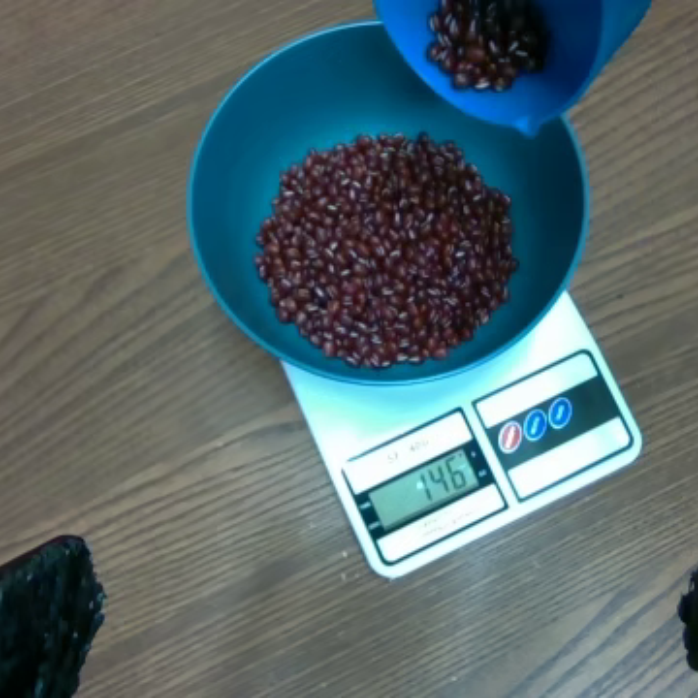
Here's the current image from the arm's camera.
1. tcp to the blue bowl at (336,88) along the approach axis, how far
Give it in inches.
Approx. 10.4 inches.
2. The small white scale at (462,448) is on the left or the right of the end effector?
That's right.
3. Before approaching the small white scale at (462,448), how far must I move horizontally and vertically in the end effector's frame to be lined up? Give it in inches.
Move 1.1 inches to the right and 4.5 inches down.
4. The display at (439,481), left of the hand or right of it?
right
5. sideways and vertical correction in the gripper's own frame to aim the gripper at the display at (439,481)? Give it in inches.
To line the gripper up with the display at (439,481) in its own frame, it should move 0.7 inches to the right and 5.0 inches down.
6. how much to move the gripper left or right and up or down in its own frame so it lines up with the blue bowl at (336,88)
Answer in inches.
In the gripper frame, pointing the fingers straight at the blue bowl at (336,88) calls for a shift of 1.3 inches to the left and 2.1 inches up.
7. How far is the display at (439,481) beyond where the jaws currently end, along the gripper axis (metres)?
Roughly 0.186 metres ahead of the tips.
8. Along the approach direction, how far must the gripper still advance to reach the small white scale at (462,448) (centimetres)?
19.5 centimetres.
